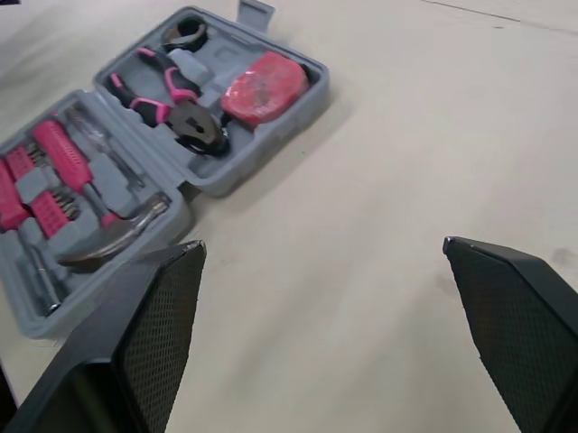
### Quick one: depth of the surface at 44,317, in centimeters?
About 20.5 centimeters

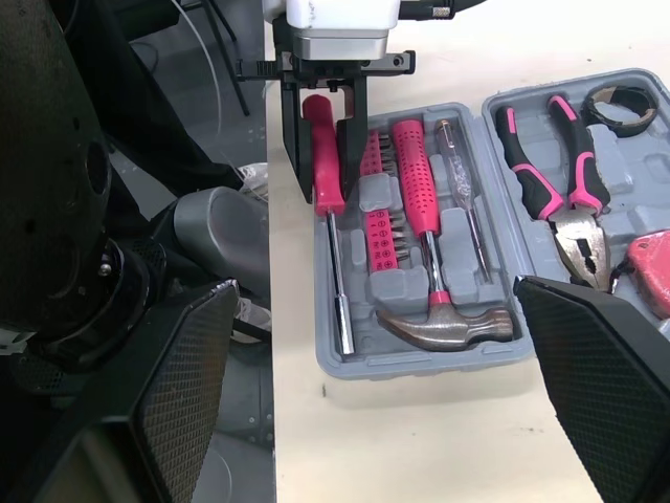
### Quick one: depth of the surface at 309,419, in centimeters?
About 23.0 centimeters

